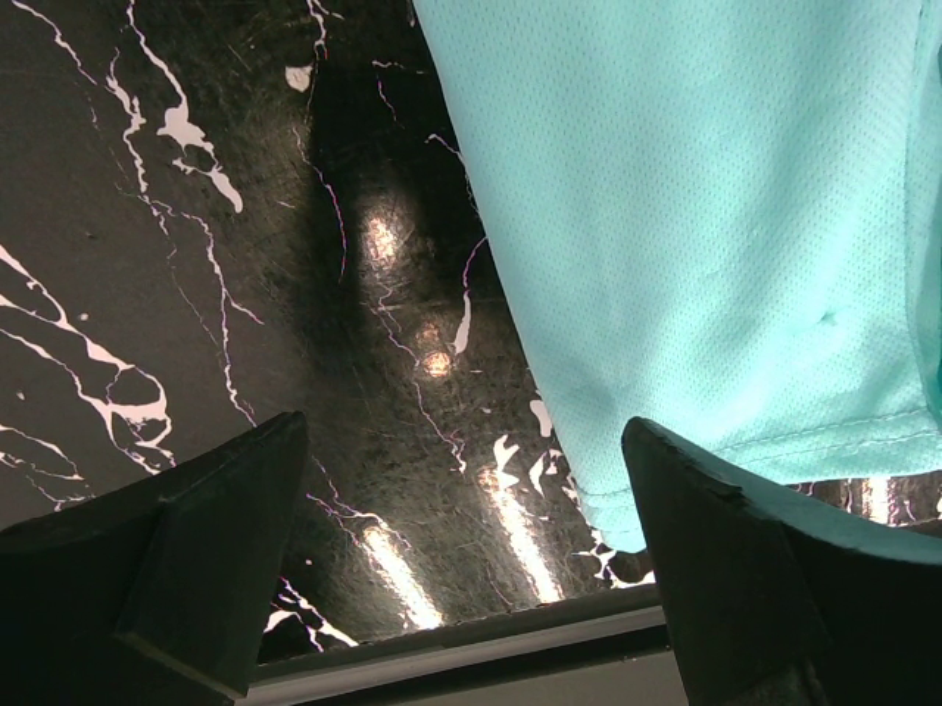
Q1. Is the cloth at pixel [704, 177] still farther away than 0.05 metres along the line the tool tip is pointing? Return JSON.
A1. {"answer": false}

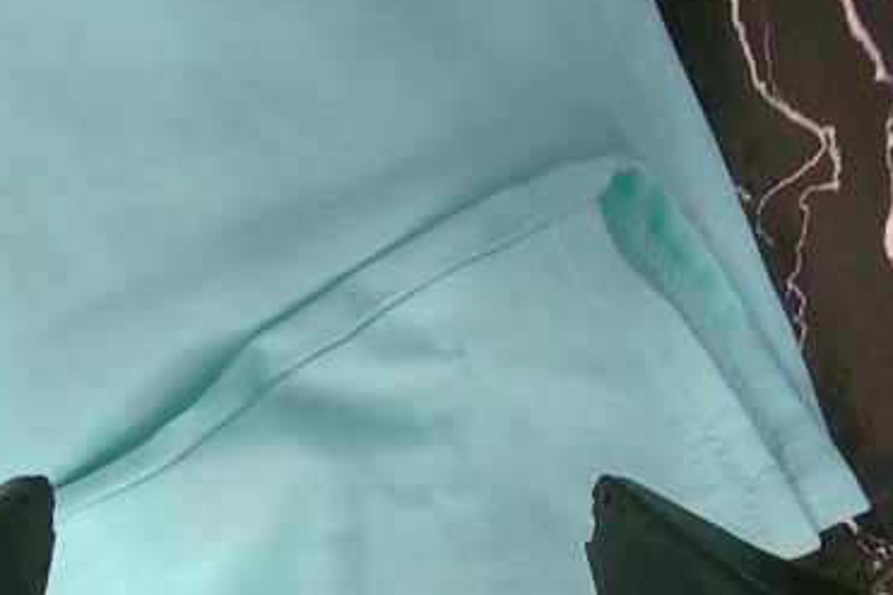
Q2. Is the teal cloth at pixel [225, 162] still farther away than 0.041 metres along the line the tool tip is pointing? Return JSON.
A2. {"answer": true}

